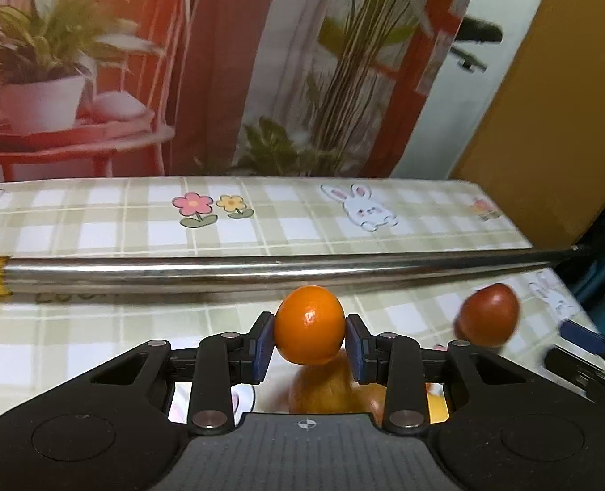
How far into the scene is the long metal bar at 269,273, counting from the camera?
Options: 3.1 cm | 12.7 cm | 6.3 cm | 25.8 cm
25.8 cm
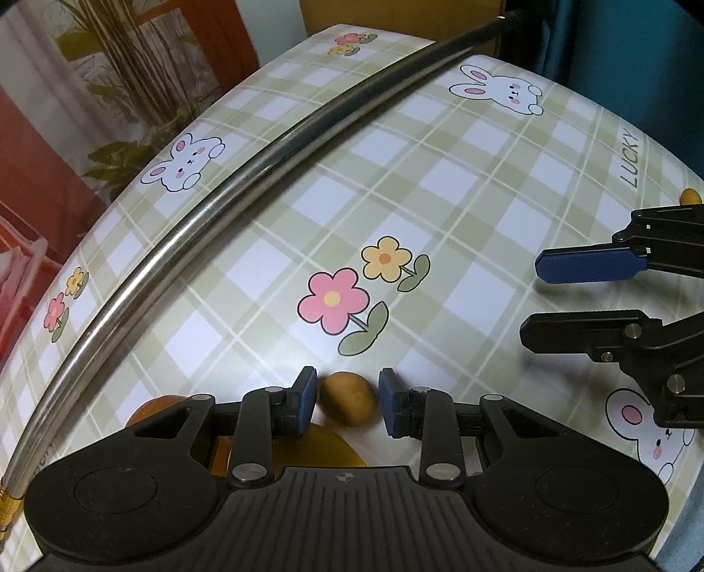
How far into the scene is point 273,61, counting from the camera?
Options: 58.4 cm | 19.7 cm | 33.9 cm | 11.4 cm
33.9 cm
